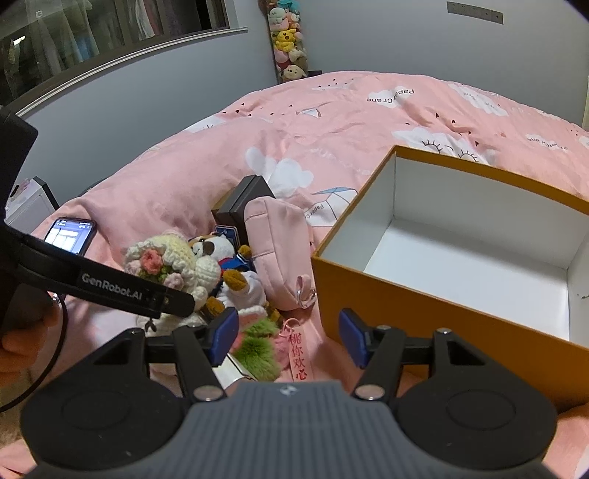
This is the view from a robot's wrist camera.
<question>need distance pixel (157,347) to pixel (239,242)
Give it in cm. Leave out the unit.</question>
<answer>25.1</answer>
<question>How far does pixel (307,356) sit from pixel (486,107)? Give it in cm. Leave out the unit.</question>
<answer>94.0</answer>
<question>Tell me how far into the scene pixel (157,347) sits, measured from the camera. Give it in cm. Leave out the unit.</question>
<answer>8.1</answer>
<question>What's the distance from my viewpoint to pixel (307,356)? Give it in cm. Leave out the unit.</question>
<answer>26.4</answer>
<question>Which is closer to where the photo was taken from, pixel (412,30) or pixel (486,107)?</question>
<answer>pixel (486,107)</answer>
<question>From this vantage point, how far off is pixel (466,357)? Give it in cm. Leave out the unit.</question>
<answer>6.8</answer>
<question>Checking: how far is pixel (295,323) from pixel (412,30)? Give it in cm. Leave out the unit.</question>
<answer>213.2</answer>
